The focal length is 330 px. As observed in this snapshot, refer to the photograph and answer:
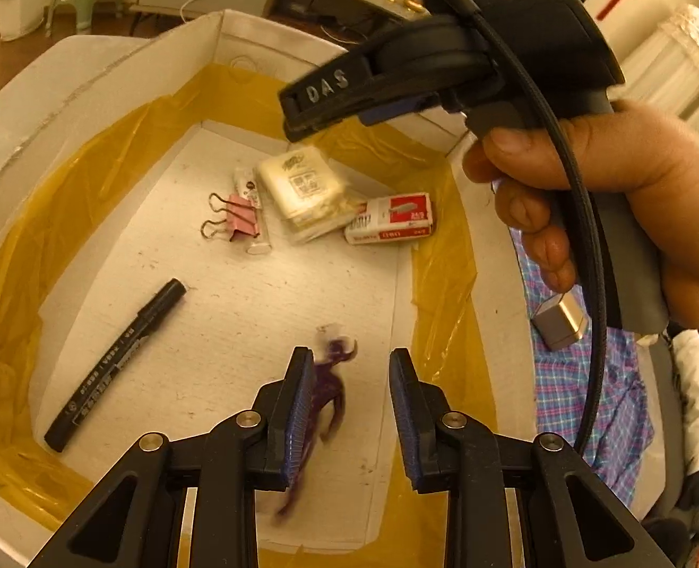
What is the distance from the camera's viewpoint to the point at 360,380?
220 mm

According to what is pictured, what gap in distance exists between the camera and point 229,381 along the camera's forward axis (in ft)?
0.600

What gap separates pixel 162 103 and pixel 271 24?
9.7cm

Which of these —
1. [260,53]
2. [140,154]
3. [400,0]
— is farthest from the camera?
[400,0]

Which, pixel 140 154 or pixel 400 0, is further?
pixel 400 0

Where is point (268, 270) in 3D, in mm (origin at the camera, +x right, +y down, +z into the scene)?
(-58, -9, 229)

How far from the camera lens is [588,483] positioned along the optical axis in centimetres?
4.9

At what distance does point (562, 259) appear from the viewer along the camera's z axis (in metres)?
0.109

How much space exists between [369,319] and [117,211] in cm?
19.9

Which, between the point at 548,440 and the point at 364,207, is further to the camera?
the point at 364,207

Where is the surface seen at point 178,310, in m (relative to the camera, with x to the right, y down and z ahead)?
(-0.109, 0.017, 0.188)

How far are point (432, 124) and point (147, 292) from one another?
24.4 cm

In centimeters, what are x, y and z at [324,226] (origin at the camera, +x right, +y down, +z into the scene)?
(-1.9, -4.5, 25.1)

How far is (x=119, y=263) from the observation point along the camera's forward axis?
18.2cm

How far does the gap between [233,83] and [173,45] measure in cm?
8.5

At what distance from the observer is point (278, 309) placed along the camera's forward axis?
0.719ft

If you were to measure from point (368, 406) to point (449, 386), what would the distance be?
0.220 ft

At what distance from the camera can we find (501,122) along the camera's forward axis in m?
0.107

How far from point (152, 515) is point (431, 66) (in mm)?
133

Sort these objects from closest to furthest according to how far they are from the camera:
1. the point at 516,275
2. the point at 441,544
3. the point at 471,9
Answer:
the point at 471,9 → the point at 441,544 → the point at 516,275

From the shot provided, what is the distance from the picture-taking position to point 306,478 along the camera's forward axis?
0.174 meters

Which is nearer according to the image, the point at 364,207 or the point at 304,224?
the point at 304,224

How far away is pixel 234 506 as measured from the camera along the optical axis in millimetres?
52
